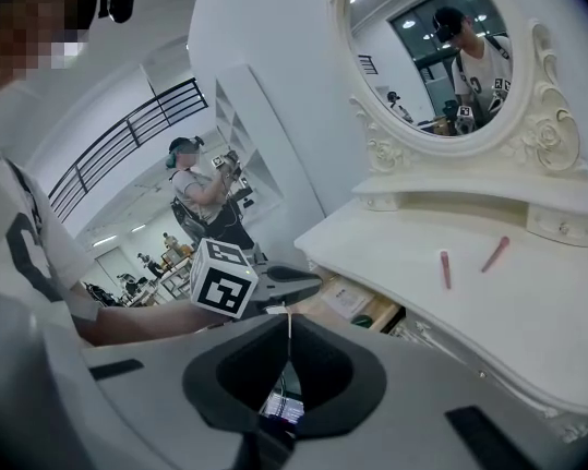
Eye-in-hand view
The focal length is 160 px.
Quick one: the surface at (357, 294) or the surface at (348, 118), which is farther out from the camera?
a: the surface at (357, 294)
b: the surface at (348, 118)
b
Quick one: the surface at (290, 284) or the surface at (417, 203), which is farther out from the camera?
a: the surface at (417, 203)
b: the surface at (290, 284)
a
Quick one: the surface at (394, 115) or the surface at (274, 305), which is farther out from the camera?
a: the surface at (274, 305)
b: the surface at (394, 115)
b
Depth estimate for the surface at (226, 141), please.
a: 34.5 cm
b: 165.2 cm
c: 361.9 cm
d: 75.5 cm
b
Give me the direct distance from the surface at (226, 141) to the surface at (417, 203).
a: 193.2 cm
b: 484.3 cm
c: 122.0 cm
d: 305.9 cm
a
